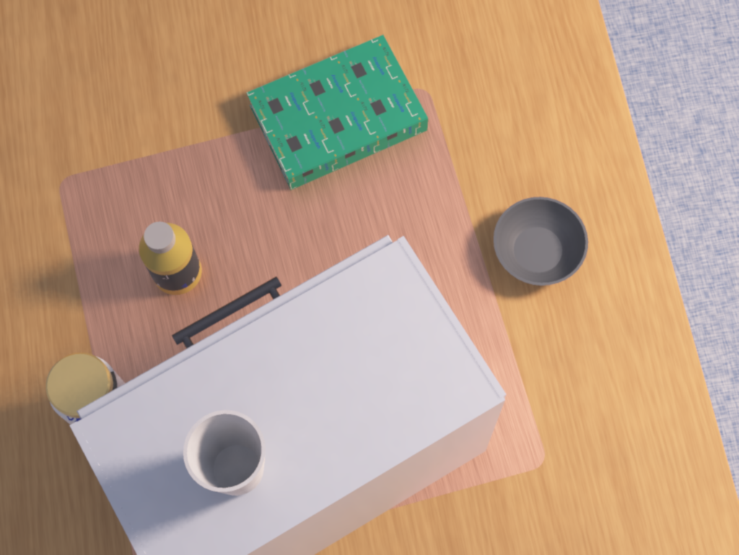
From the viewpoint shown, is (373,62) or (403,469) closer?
(403,469)

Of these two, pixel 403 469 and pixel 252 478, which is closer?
pixel 252 478

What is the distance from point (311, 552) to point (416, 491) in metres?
0.125

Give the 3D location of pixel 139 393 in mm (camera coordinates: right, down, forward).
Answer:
(-201, 101, 1064)

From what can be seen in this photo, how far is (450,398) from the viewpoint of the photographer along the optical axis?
1.057 metres

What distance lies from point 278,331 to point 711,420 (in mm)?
497

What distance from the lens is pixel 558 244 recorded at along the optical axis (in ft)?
4.420

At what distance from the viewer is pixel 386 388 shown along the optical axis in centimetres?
106.1

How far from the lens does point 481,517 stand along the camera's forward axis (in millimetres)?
1257

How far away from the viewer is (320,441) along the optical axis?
104.7 cm

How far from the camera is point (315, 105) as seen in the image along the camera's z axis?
1376mm

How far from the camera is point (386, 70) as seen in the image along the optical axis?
4.556ft

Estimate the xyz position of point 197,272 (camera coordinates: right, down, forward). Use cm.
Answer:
(-18.7, -0.5, 132.7)

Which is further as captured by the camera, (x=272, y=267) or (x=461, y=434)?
(x=272, y=267)

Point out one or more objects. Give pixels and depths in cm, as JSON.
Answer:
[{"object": "bowl", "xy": [540, 241], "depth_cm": 134.9}, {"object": "bottle", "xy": [169, 258], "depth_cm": 125.7}]

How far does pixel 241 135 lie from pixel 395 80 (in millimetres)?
187

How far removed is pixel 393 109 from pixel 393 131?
0.091 feet

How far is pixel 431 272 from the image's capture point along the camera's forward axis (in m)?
1.343
